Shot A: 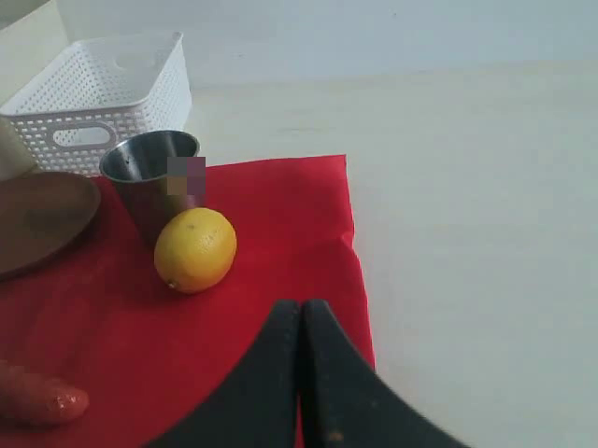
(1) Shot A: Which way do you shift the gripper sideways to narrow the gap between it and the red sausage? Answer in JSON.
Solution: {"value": "left"}
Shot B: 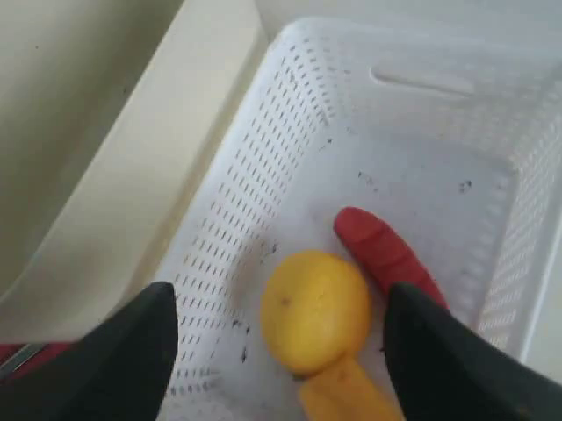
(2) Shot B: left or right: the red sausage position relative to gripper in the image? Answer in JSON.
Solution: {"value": "right"}
